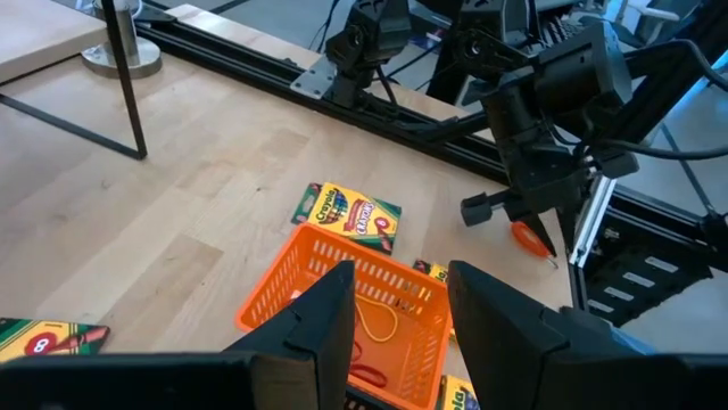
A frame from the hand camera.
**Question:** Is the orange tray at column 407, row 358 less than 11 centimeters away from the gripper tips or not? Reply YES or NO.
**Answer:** NO

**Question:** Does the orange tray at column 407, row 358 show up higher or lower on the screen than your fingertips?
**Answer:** lower

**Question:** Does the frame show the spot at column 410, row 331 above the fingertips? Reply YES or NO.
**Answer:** NO

